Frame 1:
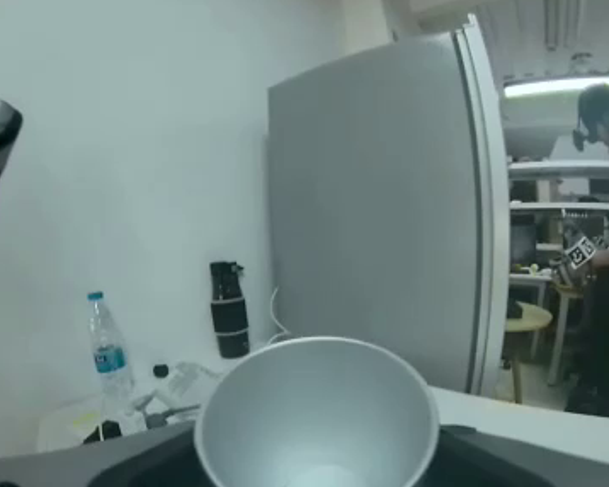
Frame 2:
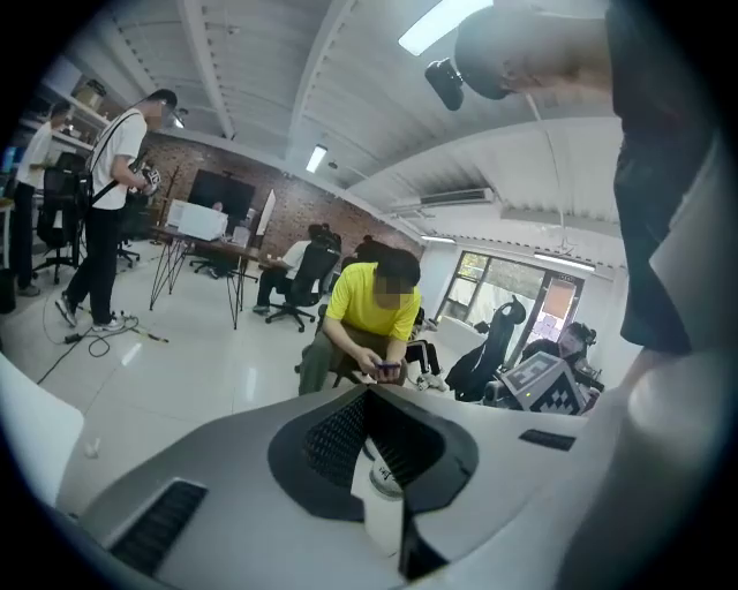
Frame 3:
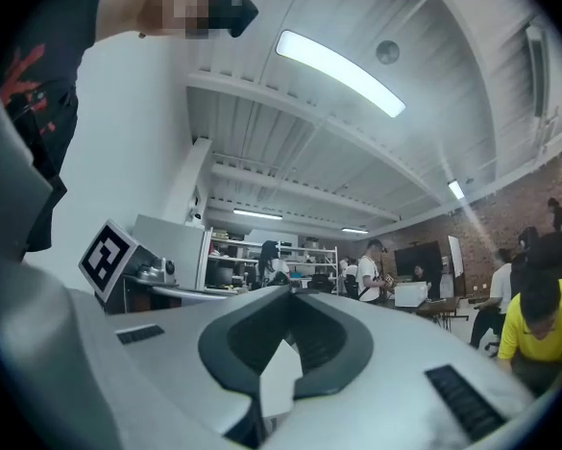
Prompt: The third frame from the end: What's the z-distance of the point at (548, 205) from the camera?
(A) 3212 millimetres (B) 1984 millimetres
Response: B

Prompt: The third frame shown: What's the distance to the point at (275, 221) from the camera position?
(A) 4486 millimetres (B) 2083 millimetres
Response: A

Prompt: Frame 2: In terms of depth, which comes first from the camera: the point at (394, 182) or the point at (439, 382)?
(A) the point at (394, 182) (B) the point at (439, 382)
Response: B

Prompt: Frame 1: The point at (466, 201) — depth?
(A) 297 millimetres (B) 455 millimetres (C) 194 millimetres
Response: B

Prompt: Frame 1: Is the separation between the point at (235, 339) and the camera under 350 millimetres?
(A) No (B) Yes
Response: A

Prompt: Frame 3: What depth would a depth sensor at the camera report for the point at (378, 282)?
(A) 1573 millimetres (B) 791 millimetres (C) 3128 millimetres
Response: A

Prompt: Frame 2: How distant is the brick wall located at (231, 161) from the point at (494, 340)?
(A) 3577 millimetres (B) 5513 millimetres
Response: B

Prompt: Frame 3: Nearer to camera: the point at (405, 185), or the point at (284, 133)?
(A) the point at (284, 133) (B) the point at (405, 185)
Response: A

